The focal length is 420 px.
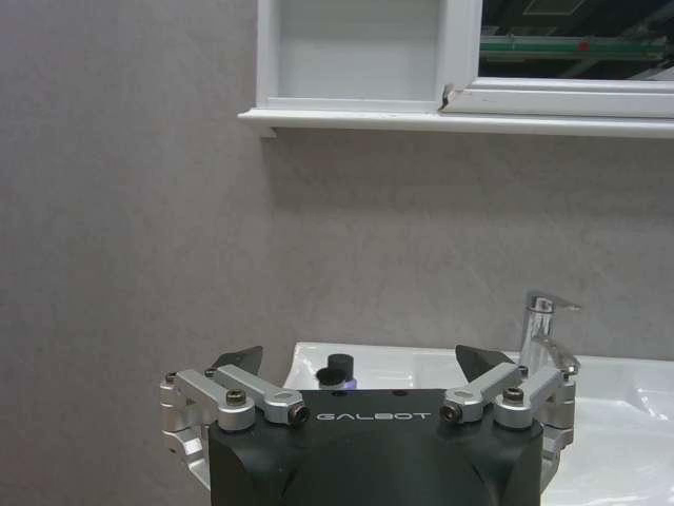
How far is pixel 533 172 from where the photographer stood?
68.6 cm

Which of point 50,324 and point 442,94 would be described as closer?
point 442,94

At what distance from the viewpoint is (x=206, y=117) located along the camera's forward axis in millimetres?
707

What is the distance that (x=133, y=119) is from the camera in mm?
714

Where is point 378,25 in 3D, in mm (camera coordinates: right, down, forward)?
(66, -389, 684)

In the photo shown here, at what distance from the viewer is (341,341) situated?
2.420 feet

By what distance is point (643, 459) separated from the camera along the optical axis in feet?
1.955

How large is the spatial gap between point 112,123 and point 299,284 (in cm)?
43.2

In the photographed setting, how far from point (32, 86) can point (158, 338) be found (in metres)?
0.496

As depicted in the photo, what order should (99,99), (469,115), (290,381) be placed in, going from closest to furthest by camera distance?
(469,115)
(290,381)
(99,99)

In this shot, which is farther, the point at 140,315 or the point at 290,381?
the point at 140,315

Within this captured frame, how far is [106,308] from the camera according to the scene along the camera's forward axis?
2.471 ft

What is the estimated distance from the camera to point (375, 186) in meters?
0.704

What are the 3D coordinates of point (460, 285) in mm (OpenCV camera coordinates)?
(210, 46, 714)

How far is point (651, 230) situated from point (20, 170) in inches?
43.44

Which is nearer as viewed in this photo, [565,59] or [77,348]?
[565,59]

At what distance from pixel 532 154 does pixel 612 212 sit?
167mm

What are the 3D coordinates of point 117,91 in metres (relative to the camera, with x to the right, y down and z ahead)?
(-0.386, -0.291, 0.710)

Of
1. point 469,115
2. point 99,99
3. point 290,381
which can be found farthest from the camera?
point 99,99

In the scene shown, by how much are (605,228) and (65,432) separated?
3.453ft

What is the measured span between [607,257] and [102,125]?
0.901m

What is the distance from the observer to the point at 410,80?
69.2 cm

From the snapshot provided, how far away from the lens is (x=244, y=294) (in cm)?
73.8
